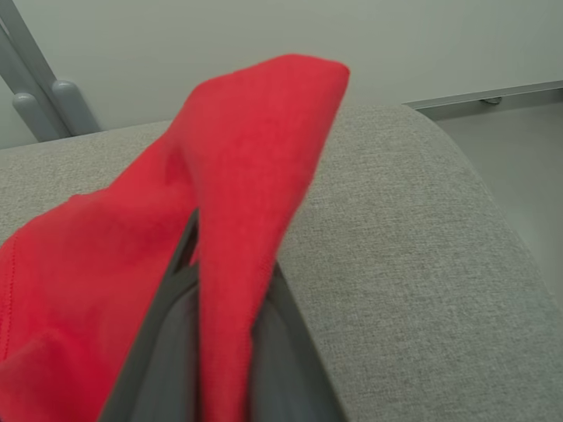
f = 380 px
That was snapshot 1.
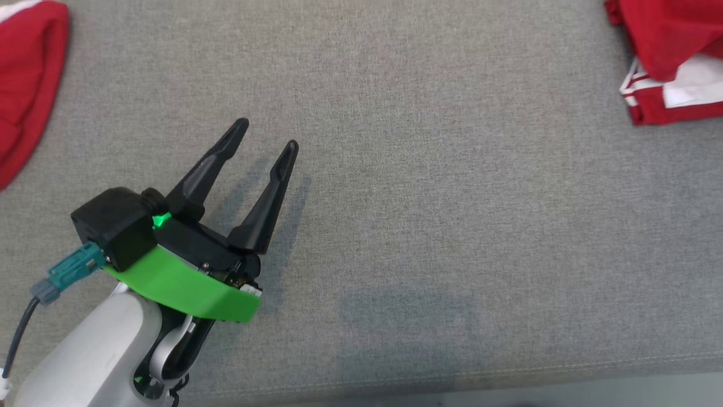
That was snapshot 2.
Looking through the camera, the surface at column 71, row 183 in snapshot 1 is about 0.216 m away.
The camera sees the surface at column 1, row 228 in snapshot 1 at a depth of 0.200 m.
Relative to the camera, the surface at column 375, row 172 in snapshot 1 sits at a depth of 0.241 m.
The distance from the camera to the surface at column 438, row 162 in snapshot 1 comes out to 0.251 m.
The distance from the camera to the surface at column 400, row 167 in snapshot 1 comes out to 0.245 m.
